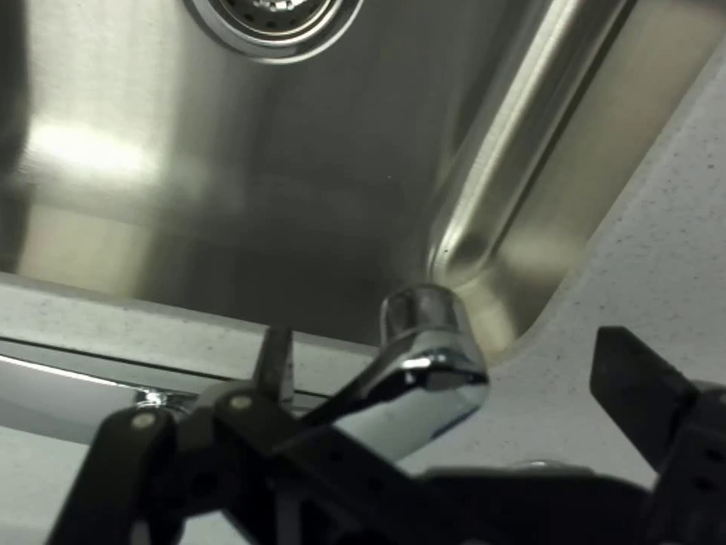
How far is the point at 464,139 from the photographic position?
40.9cm

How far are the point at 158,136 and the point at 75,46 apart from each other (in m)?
0.075

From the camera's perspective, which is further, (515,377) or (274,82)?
(274,82)

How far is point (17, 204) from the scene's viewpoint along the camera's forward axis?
36.8 cm

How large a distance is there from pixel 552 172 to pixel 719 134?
0.119m

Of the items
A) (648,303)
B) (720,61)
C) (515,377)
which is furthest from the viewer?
(515,377)

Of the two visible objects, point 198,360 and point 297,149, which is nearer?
point 198,360

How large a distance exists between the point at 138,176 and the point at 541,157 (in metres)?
0.287

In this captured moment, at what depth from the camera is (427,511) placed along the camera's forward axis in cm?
7.7

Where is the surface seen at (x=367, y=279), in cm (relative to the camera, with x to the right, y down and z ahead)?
(0.3, 0.6, 44.1)

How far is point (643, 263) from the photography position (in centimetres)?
30.5

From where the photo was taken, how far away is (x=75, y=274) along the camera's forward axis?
0.305m

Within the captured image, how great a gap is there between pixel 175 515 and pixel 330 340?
0.688 ft

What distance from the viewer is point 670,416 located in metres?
0.128

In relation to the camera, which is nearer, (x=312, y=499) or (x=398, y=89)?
(x=312, y=499)

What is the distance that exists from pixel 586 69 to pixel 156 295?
29.7 centimetres

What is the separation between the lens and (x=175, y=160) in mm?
400

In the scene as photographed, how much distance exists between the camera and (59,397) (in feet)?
0.982

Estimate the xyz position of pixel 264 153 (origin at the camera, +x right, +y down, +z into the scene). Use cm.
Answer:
(-7.3, -8.8, 40.7)

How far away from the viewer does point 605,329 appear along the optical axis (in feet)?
0.520

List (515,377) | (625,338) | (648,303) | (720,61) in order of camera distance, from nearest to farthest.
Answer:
(625,338) < (720,61) < (648,303) < (515,377)

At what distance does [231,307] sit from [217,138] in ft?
0.458

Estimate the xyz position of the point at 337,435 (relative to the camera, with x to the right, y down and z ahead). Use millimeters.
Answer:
(-5, 28, 97)
